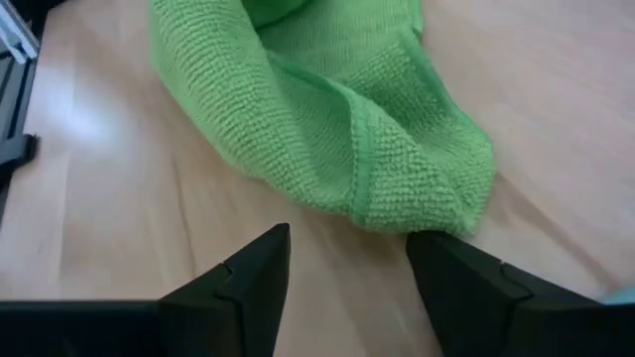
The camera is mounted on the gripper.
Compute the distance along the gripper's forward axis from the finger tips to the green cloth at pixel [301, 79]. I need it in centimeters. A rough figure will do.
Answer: 4 cm
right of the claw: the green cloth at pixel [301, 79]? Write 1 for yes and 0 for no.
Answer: 0
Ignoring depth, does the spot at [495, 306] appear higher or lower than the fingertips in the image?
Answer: lower
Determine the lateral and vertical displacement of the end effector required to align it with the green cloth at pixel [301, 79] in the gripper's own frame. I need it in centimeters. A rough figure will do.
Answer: 2 cm left / 5 cm up
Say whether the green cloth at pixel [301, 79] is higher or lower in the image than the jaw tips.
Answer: higher
